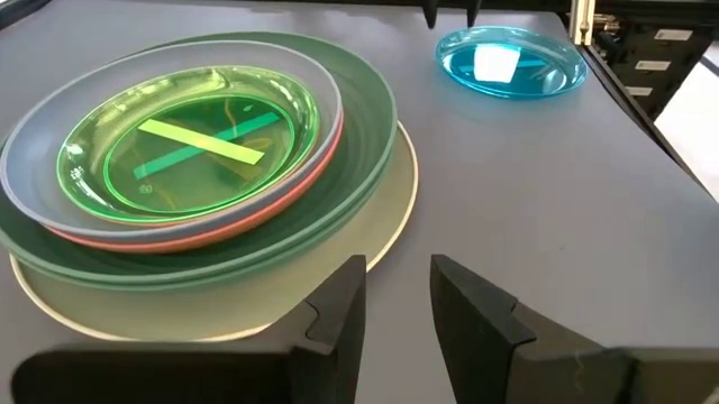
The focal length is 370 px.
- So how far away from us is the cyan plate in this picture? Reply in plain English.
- The cyan plate sits about 0.398 m away.
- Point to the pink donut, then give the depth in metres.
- This photo doesn't show any pink donut.
